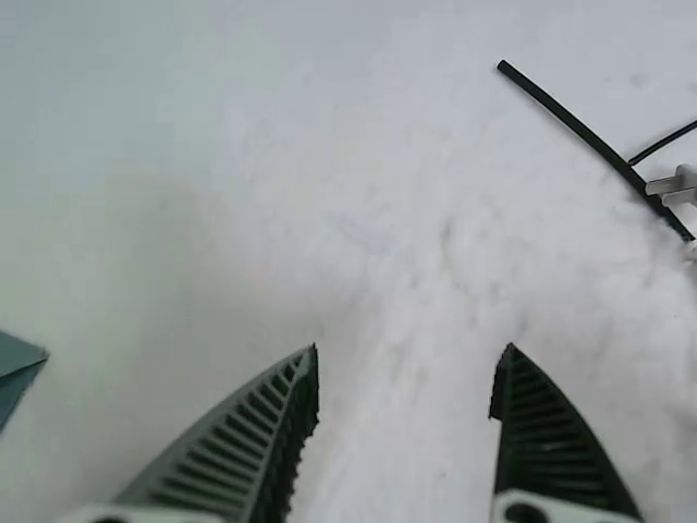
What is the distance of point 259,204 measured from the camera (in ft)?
0.684

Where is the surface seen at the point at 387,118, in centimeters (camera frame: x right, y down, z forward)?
(2.1, -6.1, 21.9)

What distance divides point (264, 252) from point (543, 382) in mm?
122

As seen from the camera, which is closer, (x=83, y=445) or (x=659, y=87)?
(x=83, y=445)

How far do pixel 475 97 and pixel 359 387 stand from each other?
134 millimetres

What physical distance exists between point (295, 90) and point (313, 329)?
11.1 cm

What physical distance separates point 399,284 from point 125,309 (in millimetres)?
109

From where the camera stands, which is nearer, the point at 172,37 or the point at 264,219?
the point at 264,219

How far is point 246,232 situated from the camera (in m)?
0.205

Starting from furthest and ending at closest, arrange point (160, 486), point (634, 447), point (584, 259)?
point (584, 259), point (634, 447), point (160, 486)

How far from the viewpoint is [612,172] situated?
7.92 inches

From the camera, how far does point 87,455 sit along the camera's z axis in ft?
0.590

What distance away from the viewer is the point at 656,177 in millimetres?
201

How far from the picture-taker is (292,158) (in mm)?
215

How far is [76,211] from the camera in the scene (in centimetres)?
21.4

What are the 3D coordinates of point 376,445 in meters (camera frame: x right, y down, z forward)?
(0.013, 0.066, 0.173)

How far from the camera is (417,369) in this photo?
18.1cm

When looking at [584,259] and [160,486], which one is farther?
[584,259]

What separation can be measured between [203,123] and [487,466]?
18.1 centimetres

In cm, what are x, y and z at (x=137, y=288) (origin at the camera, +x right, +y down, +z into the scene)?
(-8.1, 1.3, 20.0)

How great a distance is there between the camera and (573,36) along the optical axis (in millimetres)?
226

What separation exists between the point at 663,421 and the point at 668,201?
0.083 m

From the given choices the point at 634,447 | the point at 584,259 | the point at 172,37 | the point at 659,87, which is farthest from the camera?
the point at 172,37
